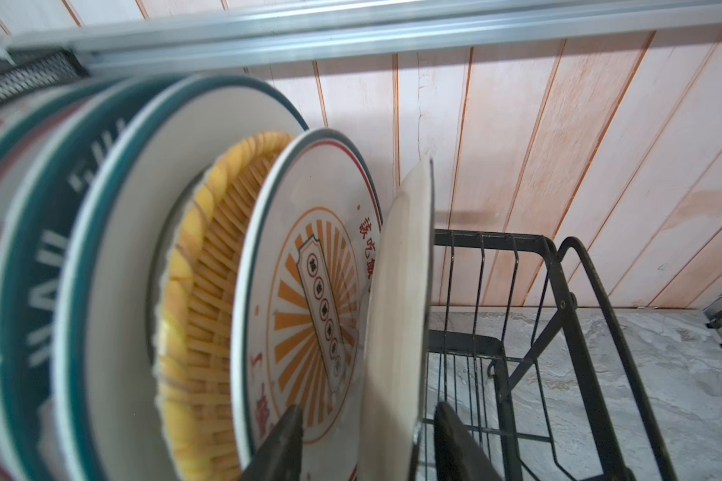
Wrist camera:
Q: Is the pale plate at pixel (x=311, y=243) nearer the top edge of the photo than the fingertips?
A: Yes.
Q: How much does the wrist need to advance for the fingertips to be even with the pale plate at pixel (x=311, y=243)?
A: 67 millimetres forward.
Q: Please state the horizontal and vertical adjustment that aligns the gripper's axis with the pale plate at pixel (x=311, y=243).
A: The in-plane displacement from the gripper axis to the pale plate at pixel (x=311, y=243) amounts to 26 millimetres left and 28 millimetres up.
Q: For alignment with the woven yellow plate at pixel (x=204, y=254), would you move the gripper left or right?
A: The woven yellow plate at pixel (x=204, y=254)? left.
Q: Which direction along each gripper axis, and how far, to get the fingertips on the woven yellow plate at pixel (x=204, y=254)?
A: It's 52 millimetres left, 45 millimetres up and 24 millimetres forward in the gripper's frame.
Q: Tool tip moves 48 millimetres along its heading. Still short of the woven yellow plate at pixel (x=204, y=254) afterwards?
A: No.
